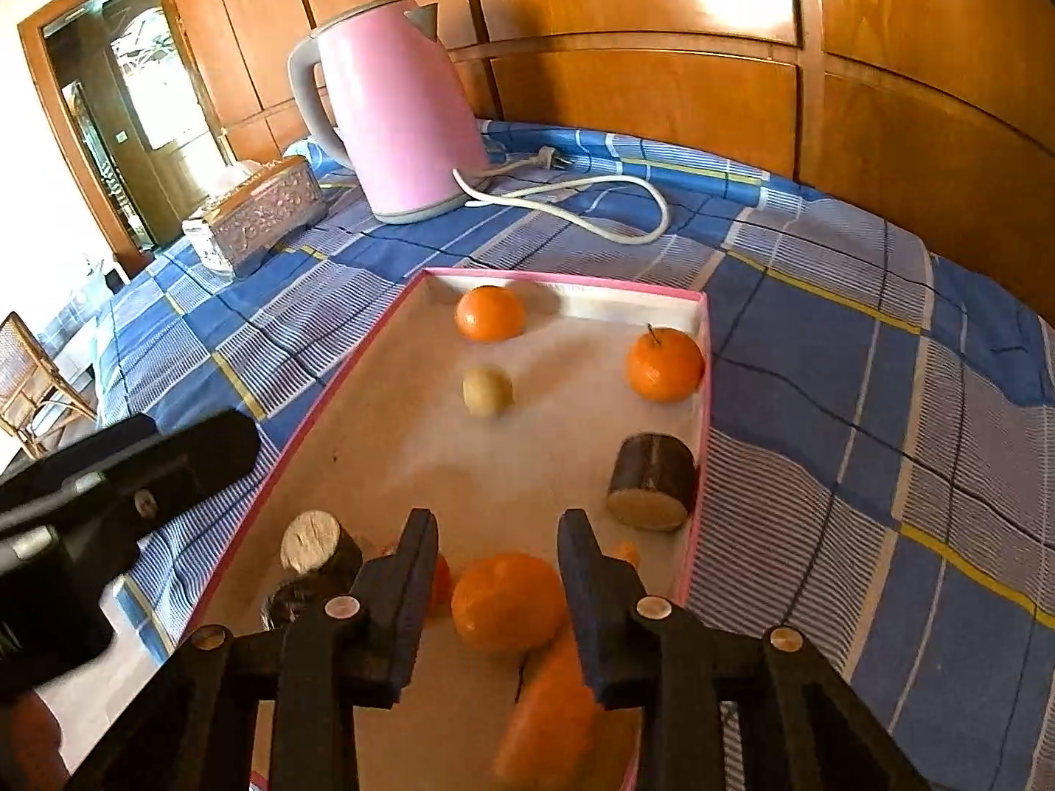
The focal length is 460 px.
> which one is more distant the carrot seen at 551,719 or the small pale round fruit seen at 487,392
The small pale round fruit
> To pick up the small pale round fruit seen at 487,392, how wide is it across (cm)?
~2.7 centimeters
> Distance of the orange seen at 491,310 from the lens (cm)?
~26.7 centimeters
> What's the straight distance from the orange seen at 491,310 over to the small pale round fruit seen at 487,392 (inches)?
~2.3 inches
